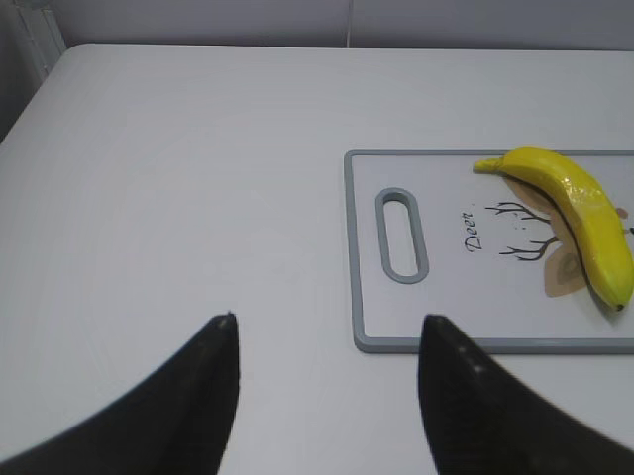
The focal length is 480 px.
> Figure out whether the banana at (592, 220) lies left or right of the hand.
right
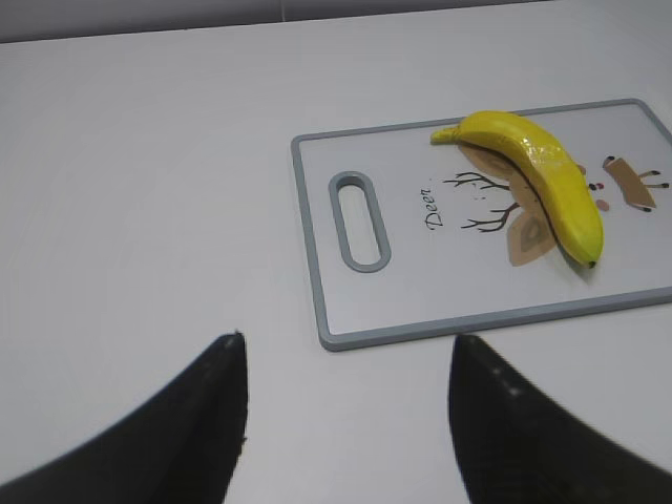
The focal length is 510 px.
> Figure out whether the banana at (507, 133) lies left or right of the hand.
right
